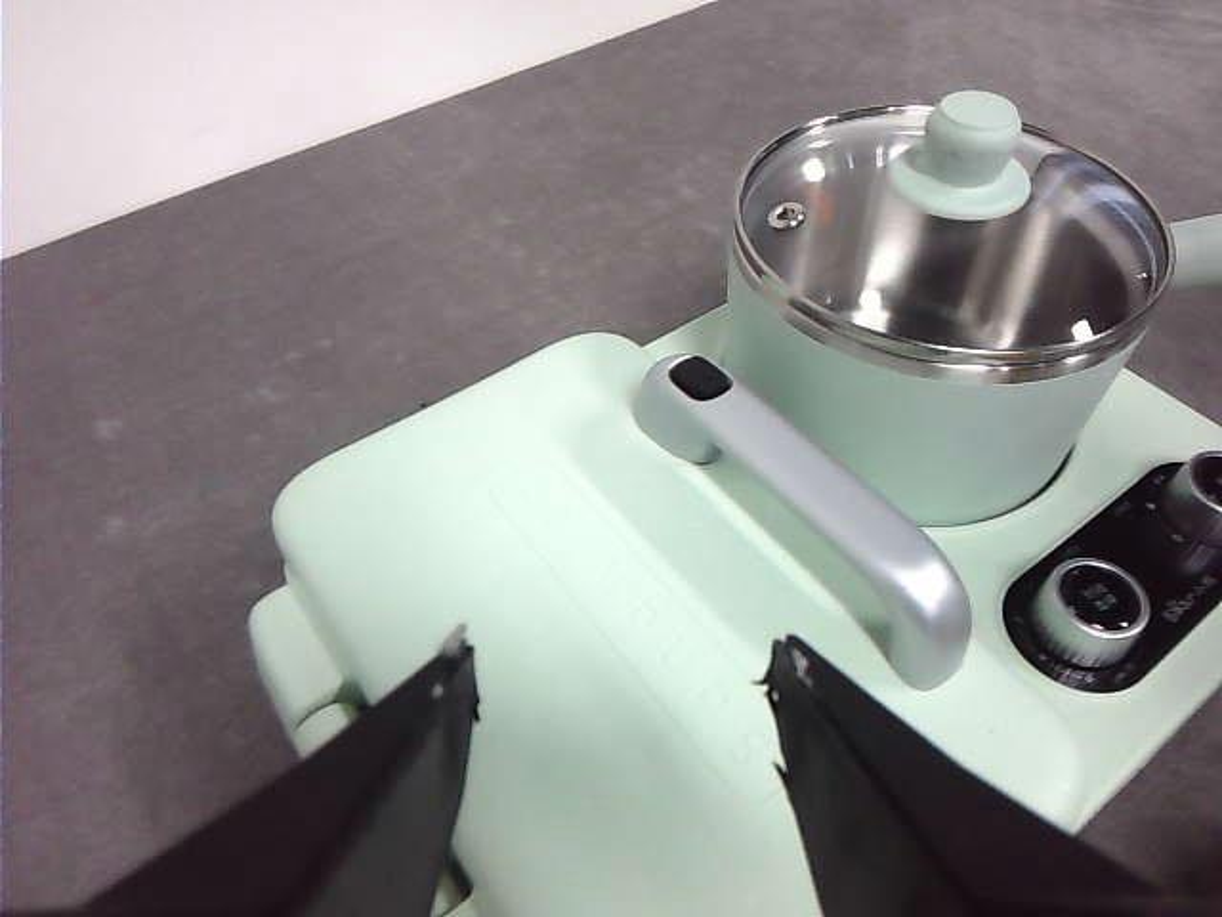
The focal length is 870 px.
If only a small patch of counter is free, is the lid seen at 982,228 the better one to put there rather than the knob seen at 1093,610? No.
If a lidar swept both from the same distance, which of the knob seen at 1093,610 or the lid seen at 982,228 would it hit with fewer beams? The knob.
